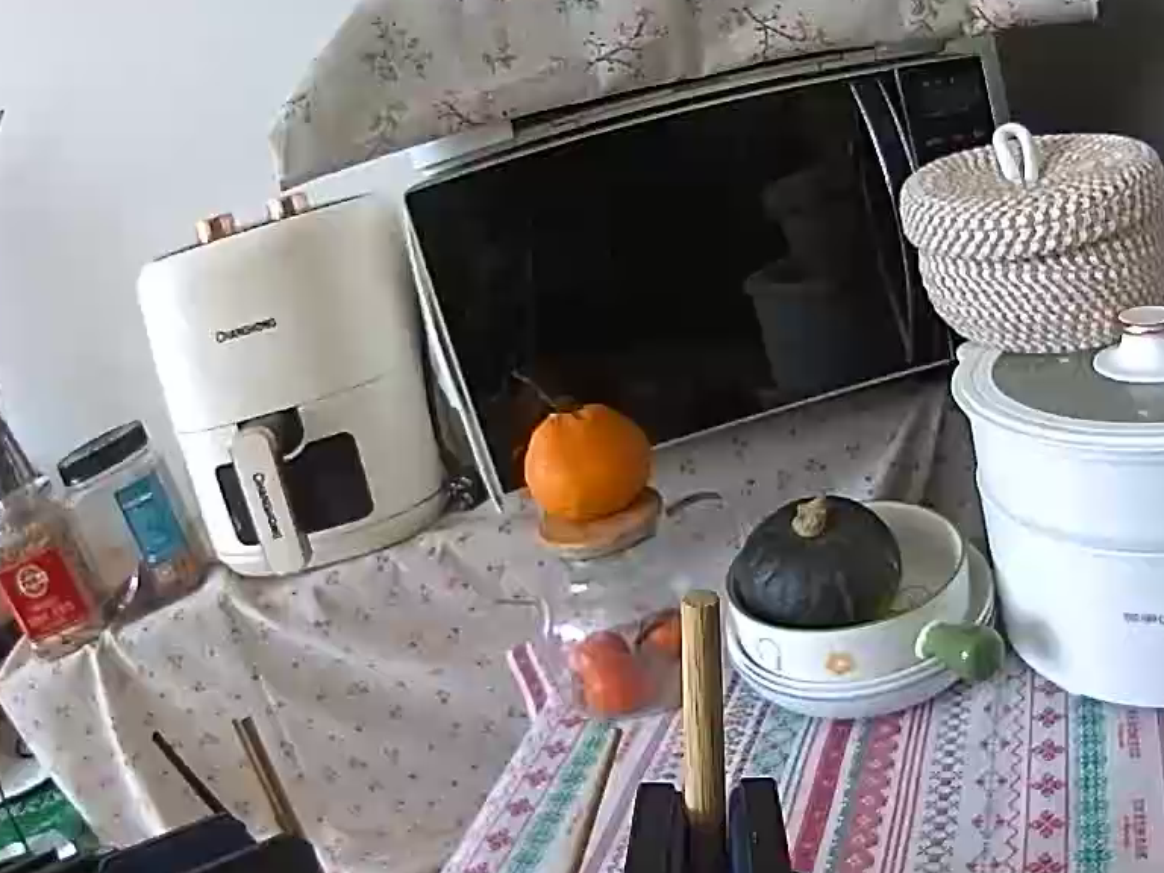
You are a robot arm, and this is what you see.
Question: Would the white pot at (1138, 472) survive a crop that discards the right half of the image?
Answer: no

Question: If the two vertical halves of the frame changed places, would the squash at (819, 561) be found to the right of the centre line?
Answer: no

